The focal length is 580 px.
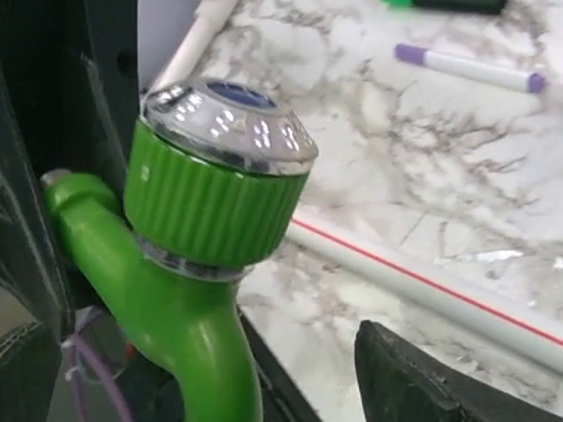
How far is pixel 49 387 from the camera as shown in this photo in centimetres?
13.7

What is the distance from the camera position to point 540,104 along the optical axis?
1.326 ft

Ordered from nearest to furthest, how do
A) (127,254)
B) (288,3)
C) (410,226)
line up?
(127,254), (410,226), (288,3)

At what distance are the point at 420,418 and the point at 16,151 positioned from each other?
127 millimetres

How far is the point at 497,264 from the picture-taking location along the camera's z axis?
373 mm

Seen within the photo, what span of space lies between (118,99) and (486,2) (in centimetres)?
35.4

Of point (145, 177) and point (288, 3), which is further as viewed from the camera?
point (288, 3)

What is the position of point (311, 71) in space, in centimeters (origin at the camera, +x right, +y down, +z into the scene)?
(2.5, -12.5, 54.2)

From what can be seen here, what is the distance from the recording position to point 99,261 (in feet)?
0.489

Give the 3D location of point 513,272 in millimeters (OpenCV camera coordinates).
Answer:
(141, 38, 365)

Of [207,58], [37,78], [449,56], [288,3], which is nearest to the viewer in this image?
[37,78]

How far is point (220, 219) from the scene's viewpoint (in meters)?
0.119

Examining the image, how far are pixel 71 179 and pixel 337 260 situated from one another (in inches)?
11.08

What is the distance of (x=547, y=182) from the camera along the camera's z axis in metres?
0.379

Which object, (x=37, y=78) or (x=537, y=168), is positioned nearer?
(x=37, y=78)

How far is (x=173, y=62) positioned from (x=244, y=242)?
1.785 ft

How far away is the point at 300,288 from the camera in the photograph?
0.447m

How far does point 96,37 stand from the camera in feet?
0.592

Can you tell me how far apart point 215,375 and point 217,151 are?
0.175ft

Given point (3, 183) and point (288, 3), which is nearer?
point (3, 183)

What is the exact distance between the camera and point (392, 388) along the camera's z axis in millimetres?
113

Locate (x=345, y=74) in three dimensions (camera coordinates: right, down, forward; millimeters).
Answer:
(53, -116, 517)

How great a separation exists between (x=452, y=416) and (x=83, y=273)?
0.109m
